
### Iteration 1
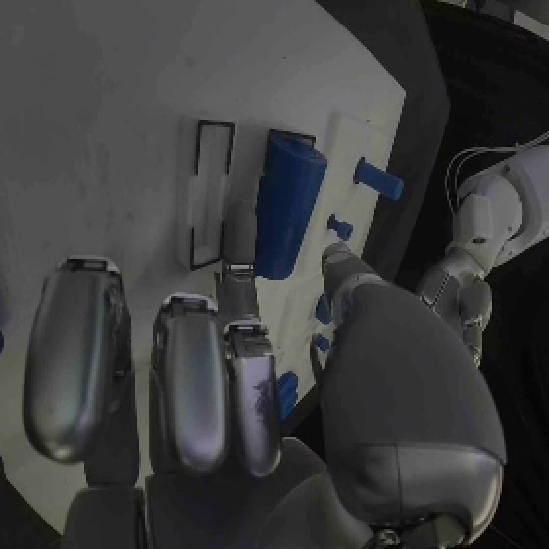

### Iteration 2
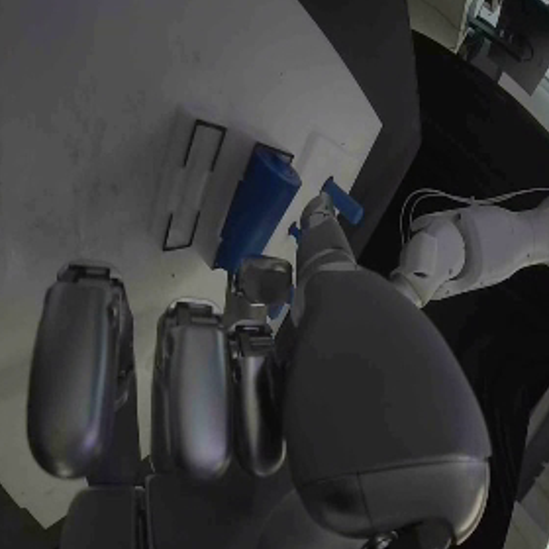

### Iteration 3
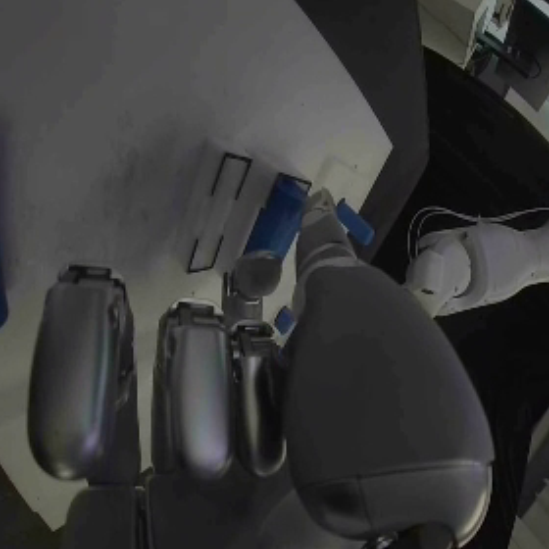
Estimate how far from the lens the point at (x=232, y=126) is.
about 12.2 centimeters
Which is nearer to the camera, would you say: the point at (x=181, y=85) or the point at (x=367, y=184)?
the point at (x=181, y=85)
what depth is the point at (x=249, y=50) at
about 10.4 centimeters
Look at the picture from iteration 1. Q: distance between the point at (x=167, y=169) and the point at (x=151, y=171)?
about 0.7 centimeters
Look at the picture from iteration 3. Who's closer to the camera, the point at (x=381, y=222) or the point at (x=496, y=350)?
the point at (x=381, y=222)
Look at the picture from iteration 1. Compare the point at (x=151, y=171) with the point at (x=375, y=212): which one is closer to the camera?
the point at (x=151, y=171)
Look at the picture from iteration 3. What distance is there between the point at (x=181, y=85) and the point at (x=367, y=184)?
about 27.6 centimeters
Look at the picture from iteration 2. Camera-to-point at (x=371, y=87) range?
about 23.6 centimeters
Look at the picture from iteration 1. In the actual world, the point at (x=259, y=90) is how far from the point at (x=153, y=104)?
about 5.8 centimeters
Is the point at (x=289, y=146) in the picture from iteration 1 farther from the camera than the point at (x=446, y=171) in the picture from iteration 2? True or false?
false
